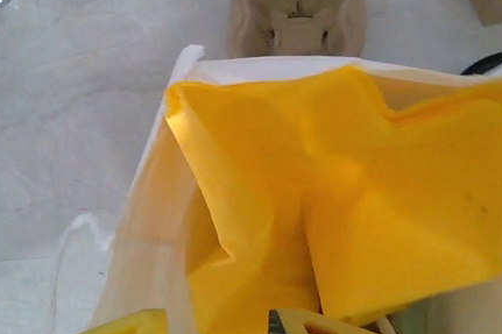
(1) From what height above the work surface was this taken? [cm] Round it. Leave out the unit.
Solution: 39
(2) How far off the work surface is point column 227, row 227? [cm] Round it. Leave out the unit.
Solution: 23
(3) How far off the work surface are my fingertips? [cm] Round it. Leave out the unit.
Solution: 29
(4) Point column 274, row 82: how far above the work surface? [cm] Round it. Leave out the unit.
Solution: 25
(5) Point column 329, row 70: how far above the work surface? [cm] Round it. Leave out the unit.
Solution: 25
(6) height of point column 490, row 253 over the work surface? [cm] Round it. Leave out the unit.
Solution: 20
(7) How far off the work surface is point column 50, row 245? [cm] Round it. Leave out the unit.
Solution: 0
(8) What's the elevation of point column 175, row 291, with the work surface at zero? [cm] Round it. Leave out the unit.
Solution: 21
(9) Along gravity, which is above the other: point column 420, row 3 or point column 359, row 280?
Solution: point column 359, row 280
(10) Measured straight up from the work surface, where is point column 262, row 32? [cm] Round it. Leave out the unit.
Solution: 3
